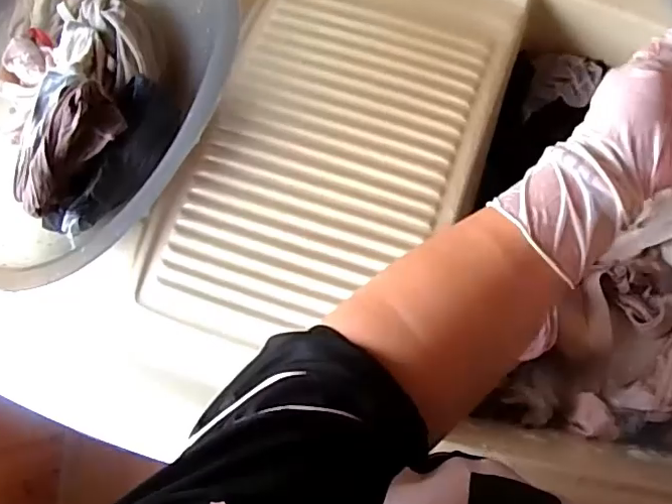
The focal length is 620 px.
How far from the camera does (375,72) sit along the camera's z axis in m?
0.516

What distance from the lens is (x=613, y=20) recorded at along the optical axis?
513 mm

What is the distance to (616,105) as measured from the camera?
13.17 inches

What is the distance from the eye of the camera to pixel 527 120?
0.573m

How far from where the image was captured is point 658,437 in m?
0.539

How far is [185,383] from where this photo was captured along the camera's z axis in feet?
1.483

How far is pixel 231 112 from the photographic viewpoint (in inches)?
20.74

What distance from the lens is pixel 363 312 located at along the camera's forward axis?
316 millimetres
